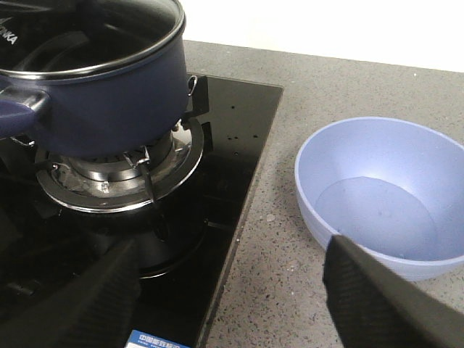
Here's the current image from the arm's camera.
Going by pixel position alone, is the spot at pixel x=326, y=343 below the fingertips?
yes
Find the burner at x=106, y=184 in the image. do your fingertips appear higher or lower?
lower
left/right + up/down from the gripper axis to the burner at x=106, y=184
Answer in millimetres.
left: 124 / down: 70
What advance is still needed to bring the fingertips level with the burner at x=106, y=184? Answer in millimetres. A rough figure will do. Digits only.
228
